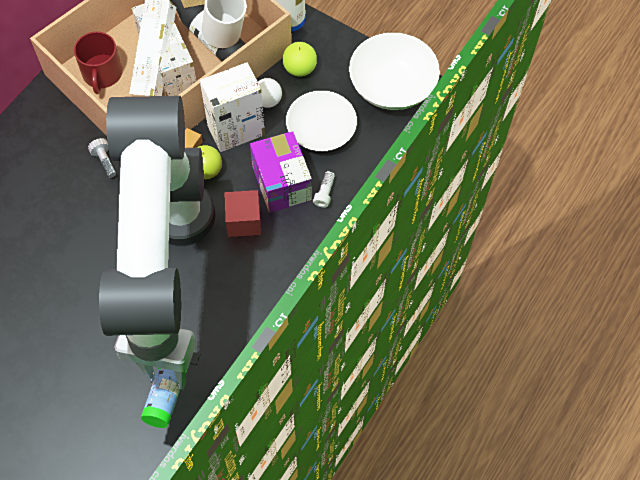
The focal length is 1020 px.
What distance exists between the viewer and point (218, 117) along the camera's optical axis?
6.137ft

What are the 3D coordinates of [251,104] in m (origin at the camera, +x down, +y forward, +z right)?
(-0.250, 1.882, -0.126)

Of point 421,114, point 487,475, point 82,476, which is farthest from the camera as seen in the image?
point 487,475

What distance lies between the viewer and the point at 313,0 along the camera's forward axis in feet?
10.566

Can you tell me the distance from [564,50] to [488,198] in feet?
1.914

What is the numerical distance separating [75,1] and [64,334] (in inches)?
36.96

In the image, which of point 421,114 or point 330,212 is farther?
point 330,212

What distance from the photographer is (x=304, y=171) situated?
186.2 centimetres

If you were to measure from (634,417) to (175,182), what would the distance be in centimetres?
152.3

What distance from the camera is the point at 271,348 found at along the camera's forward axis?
1.256 meters

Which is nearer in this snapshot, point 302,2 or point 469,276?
point 302,2

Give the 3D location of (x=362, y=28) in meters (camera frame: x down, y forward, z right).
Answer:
(-0.658, 3.174, 0.132)

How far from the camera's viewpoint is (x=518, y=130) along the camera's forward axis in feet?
9.897

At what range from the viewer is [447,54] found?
3.134 metres

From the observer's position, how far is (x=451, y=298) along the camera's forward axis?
9.131ft

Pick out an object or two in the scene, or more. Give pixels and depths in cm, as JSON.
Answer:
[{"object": "bowl", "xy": [394, 71], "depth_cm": 205.8}, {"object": "box", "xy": [281, 172], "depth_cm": 186.1}]

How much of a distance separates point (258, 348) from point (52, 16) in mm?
1403

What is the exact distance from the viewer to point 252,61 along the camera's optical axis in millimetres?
1995
